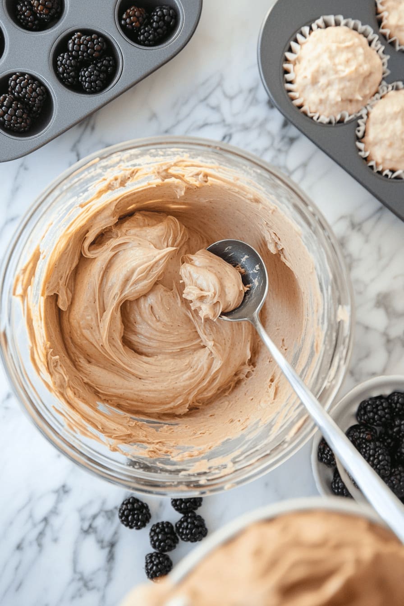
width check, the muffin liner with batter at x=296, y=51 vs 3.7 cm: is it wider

Yes.

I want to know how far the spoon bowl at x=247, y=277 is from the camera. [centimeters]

47.5 cm.

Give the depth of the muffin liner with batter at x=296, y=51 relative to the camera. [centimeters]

48.9 cm.

